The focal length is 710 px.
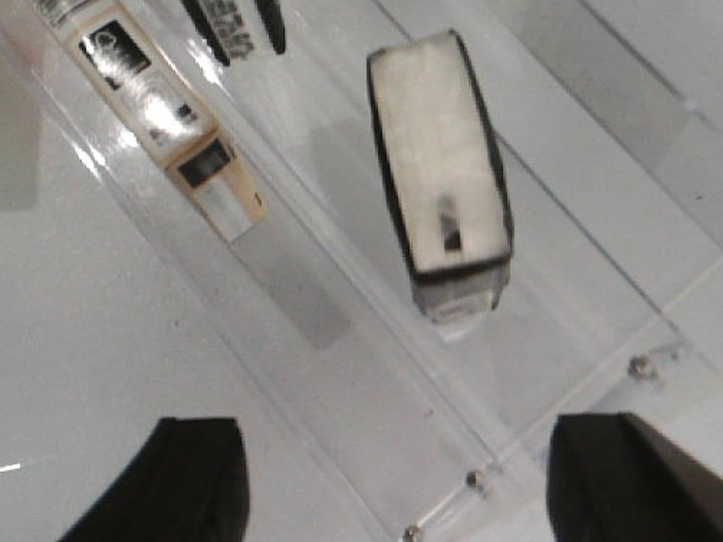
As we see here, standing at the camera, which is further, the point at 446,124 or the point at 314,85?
the point at 314,85

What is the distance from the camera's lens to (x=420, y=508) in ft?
0.923

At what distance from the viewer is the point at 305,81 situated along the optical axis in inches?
12.88

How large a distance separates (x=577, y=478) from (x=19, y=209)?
29.0 centimetres

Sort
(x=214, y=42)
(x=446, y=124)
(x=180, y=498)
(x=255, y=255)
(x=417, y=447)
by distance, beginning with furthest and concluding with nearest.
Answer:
1. (x=255, y=255)
2. (x=417, y=447)
3. (x=214, y=42)
4. (x=446, y=124)
5. (x=180, y=498)

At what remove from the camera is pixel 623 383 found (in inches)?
11.35

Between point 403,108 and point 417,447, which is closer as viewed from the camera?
point 403,108

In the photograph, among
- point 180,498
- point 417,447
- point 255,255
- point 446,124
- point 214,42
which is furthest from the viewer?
point 255,255

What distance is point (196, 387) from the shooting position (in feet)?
0.975

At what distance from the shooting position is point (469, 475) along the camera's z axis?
0.283 m

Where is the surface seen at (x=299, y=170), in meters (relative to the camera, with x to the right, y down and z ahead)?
(-0.028, -0.045, 0.317)

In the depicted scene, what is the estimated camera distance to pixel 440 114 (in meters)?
0.157

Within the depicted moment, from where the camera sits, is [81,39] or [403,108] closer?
[403,108]

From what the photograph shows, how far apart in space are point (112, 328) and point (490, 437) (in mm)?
165

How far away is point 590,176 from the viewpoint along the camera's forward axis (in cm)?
31.1

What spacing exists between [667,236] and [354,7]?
6.95 inches

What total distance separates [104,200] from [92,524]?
0.253 meters

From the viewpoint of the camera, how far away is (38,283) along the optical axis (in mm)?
311

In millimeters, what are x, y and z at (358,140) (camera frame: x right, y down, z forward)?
(-1, -59, 319)

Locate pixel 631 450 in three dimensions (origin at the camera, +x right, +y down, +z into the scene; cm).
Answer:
(3.9, 2.6, 10.1)

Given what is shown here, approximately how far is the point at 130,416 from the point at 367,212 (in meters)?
0.131

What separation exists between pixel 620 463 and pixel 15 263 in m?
0.286

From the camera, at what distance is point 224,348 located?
0.987ft
